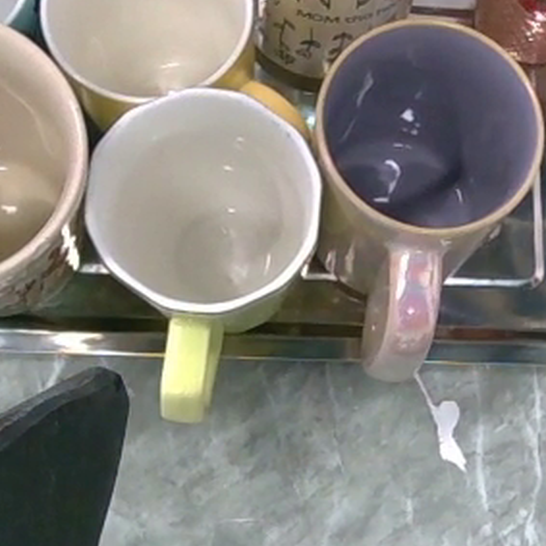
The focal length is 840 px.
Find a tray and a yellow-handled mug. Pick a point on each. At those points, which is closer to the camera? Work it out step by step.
Tray: pixel (533, 301), depth ≈ 42.0 cm
Yellow-handled mug: pixel (205, 182), depth ≈ 35.9 cm
Compare the depths: 35.9 < 42.0
Closer: yellow-handled mug
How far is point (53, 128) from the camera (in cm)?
29.9
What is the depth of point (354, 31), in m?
0.383
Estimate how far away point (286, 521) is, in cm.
38.3
